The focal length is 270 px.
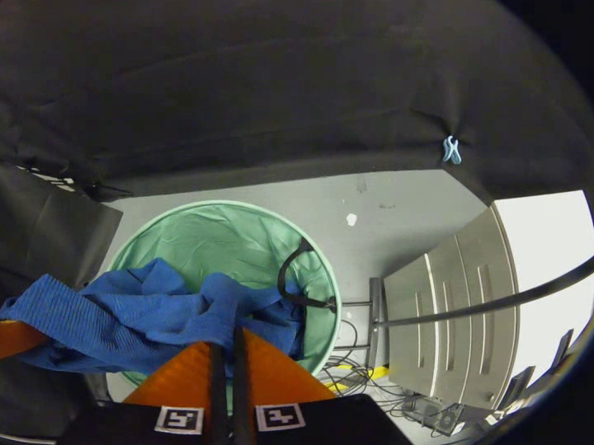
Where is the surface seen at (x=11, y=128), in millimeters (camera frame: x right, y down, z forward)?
(-791, -339, 374)

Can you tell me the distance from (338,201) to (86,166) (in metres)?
0.972

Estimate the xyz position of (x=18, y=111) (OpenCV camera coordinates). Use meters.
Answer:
(-0.712, -0.368, 0.345)

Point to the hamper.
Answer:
[226, 239]

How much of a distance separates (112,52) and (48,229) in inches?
28.26

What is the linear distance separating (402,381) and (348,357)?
24.3cm

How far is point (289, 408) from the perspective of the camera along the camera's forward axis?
0.231ft

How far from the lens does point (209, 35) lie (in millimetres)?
409

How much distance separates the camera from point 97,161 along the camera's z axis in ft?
2.218

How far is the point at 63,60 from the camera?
0.977ft

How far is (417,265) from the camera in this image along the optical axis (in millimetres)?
602

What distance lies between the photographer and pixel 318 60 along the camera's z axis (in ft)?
1.824

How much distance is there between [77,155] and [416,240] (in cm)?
127.2

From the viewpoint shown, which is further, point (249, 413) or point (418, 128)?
point (418, 128)

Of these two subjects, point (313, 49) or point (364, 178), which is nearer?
point (313, 49)

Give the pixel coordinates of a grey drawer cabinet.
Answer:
(460, 346)

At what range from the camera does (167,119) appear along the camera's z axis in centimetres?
62.4

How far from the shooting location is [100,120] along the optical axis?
1.739ft

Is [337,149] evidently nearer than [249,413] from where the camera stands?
No
